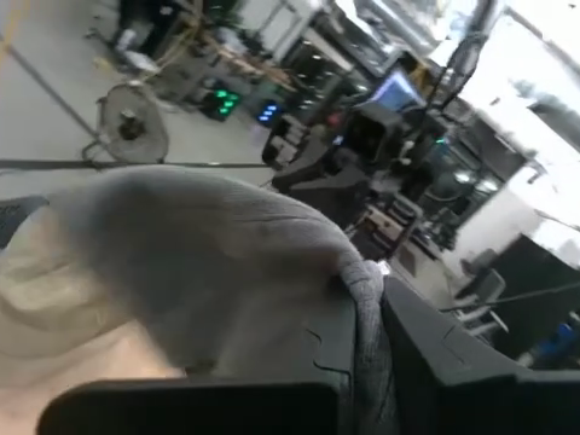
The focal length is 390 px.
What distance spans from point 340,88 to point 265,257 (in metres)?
5.819

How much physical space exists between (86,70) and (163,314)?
4.310 m

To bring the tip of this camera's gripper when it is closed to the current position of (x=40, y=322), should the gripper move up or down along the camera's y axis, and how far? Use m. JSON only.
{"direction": "down", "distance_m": 0.102}

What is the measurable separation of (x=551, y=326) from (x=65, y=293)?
4537 millimetres

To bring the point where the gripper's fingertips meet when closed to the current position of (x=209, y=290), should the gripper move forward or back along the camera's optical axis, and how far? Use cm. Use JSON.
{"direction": "forward", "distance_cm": 2.1}

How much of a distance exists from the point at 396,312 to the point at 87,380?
24.38 inches

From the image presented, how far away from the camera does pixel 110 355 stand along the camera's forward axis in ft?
2.057

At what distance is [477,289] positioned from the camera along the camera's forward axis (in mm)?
4582

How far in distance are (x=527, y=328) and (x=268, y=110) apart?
4.376m

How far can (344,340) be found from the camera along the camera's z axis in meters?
0.069

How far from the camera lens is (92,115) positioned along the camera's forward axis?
10.591ft

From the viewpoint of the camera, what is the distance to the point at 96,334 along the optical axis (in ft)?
1.700

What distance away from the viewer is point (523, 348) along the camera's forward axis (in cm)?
380.0

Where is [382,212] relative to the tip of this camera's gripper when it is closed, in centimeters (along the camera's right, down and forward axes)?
(6.8, -2.5, 25.4)

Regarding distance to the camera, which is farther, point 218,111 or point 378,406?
point 218,111

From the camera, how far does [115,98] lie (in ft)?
8.674

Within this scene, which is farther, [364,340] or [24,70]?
[24,70]

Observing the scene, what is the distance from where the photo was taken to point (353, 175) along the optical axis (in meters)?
0.367

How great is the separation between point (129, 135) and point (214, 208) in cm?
278.8

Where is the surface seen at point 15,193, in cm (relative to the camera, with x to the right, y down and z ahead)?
(-140.6, -12.0, 212.5)

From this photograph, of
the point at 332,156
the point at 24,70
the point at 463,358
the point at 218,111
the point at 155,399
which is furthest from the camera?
the point at 218,111

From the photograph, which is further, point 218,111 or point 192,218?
point 218,111

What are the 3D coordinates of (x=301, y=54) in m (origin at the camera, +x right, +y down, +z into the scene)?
(0.172, -2.280, 5.512)

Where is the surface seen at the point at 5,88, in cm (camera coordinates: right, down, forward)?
(-189.2, -85.9, 277.5)

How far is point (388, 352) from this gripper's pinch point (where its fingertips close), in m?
0.029

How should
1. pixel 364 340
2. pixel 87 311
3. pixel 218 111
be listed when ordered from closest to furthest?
pixel 364 340
pixel 87 311
pixel 218 111

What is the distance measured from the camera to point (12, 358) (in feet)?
1.588
